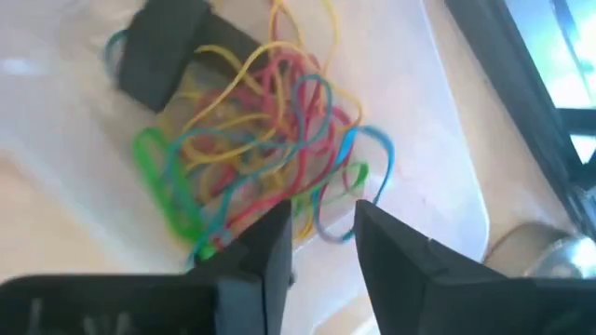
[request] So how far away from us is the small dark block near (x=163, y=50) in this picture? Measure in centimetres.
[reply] 11.8 centimetres.
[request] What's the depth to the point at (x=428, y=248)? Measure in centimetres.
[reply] 6.9 centimetres.
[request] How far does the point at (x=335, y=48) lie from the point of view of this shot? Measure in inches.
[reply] 6.8 inches.
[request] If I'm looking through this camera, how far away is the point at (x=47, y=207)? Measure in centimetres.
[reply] 14.2 centimetres.
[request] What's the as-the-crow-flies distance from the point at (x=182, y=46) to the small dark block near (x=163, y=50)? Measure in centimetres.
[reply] 0.8 centimetres.
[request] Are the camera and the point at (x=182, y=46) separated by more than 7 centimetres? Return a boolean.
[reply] True
